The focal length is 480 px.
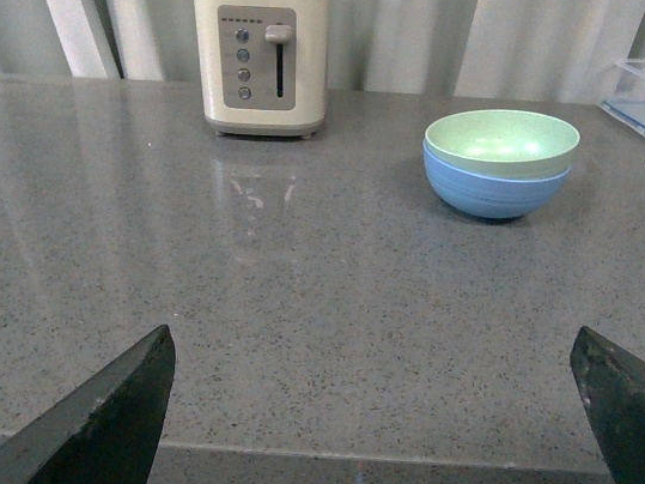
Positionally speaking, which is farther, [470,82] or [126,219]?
[470,82]

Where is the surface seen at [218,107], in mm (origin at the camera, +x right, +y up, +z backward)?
(-122, 158, -560)

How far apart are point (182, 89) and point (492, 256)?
0.61 metres

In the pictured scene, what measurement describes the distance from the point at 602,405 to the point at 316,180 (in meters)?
0.43

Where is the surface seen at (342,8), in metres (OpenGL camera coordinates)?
(0.032, 0.365, -0.746)

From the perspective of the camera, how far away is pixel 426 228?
428 millimetres

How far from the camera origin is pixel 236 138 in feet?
1.99

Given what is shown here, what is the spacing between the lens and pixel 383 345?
11.86 inches

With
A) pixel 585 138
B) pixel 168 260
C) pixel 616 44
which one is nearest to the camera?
pixel 168 260

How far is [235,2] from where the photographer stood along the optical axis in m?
0.50

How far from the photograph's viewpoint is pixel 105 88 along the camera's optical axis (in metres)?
0.79

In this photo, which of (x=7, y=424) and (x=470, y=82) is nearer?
(x=7, y=424)

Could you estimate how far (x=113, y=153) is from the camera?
55.6 centimetres

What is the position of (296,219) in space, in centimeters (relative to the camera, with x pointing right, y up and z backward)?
(-2.4, 2.0, -43.5)

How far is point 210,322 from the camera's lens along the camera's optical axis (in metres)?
0.32

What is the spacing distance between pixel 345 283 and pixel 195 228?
148 millimetres

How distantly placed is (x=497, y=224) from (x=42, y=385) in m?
0.37

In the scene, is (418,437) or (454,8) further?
(454,8)

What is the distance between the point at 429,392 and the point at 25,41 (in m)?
0.89

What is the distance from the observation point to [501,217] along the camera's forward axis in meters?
0.42

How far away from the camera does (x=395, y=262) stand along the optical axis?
1.247 feet

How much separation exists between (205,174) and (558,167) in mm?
343

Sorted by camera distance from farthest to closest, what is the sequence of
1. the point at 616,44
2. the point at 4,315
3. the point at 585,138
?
the point at 616,44 > the point at 585,138 > the point at 4,315
